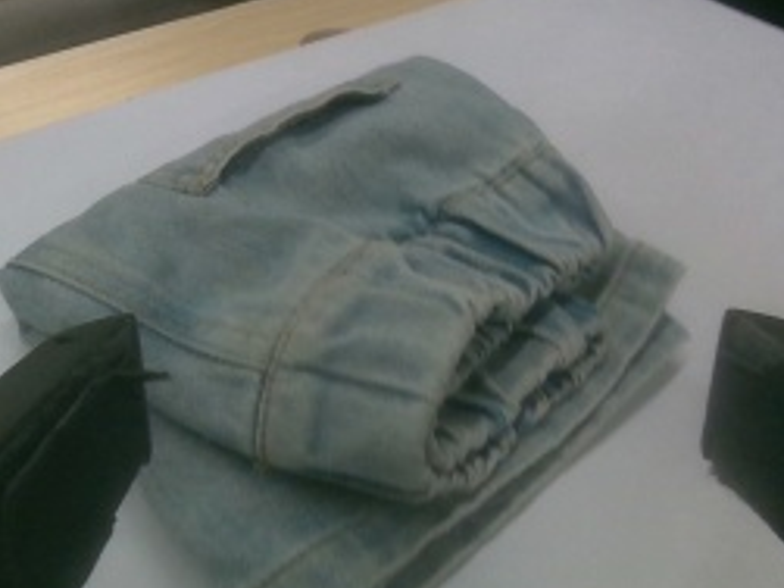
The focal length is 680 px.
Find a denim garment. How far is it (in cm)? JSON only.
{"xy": [385, 223], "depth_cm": 22.3}
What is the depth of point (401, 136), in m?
0.240
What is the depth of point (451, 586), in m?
0.187
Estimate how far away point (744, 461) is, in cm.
8.4
